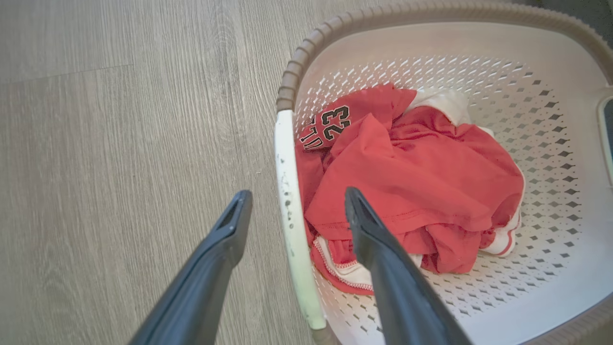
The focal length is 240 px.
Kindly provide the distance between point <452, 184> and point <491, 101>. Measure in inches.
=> About 4.3 inches, straight-line.
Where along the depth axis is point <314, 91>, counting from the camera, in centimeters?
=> The camera is 20.1 centimeters from point <314, 91>.
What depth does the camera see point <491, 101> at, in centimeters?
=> 25.5 centimeters or so.
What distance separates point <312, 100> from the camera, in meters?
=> 0.210 meters from the camera.
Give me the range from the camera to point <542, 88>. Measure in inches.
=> Approximately 8.5 inches.
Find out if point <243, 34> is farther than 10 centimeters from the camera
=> Yes
